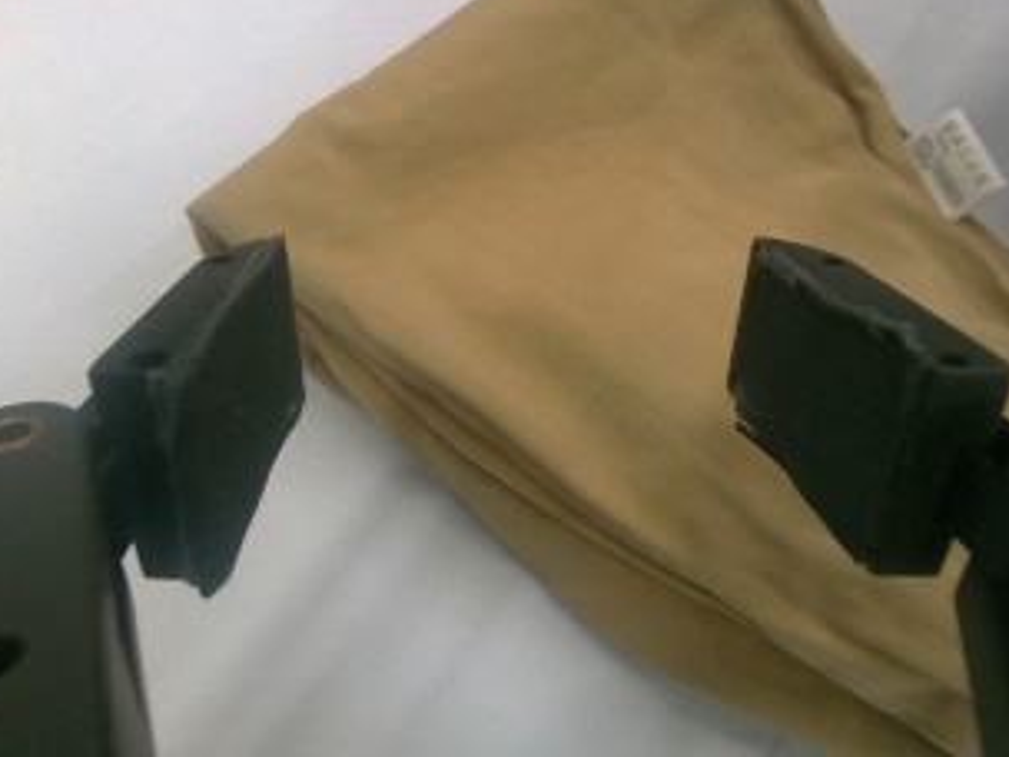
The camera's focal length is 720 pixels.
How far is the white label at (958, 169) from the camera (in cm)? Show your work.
Real size ≈ 2.5 cm
Endpoints: (931, 126), (979, 202)
Apparent size = sqrt((979 - 931)^2 + (202 - 126)^2) = 90 px
Depth = focal length * real size / apparent size = 720 * 2.5 / 90 = 20.0 cm
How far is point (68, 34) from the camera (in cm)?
21.7
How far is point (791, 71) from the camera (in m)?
0.208
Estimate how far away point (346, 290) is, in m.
0.162
